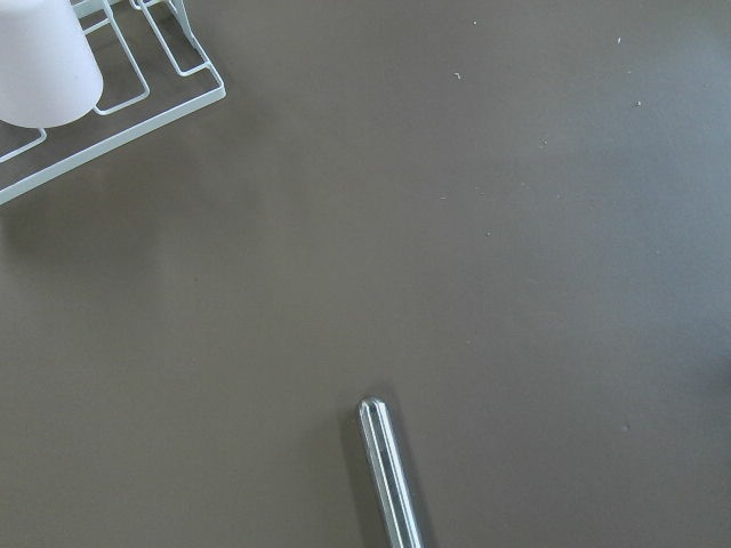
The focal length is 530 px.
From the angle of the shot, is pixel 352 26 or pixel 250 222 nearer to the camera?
pixel 250 222

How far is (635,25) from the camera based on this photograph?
0.53 meters

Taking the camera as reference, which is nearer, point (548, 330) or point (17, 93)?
point (17, 93)

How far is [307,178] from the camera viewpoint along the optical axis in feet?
1.46

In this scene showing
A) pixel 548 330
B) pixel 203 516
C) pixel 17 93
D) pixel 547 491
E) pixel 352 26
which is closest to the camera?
pixel 17 93

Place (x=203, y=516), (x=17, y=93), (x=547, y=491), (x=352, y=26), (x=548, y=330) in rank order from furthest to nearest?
(x=352, y=26) > (x=548, y=330) > (x=547, y=491) > (x=203, y=516) > (x=17, y=93)

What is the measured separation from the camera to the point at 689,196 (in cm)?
48.4

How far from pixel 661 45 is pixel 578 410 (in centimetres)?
37.6

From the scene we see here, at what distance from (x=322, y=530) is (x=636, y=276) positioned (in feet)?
1.08

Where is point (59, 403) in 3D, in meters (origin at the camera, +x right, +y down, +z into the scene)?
(-0.217, 0.090, 0.375)

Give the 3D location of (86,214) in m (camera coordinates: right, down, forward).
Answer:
(-0.218, -0.049, 0.414)

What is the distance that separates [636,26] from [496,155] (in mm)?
220

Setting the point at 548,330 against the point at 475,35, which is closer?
the point at 548,330

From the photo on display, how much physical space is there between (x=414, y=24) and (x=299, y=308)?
0.29 meters

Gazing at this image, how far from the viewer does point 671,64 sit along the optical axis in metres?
0.52

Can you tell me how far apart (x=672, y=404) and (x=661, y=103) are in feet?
0.93

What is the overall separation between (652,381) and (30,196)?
51.7cm

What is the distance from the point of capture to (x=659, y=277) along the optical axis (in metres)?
0.46

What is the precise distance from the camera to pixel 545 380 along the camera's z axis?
0.42 meters

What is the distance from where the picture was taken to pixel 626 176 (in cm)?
48.2

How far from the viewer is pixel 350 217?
43.9 centimetres

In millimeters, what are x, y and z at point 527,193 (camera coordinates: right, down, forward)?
(141, -73, 465)

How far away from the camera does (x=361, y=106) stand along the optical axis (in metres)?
0.47
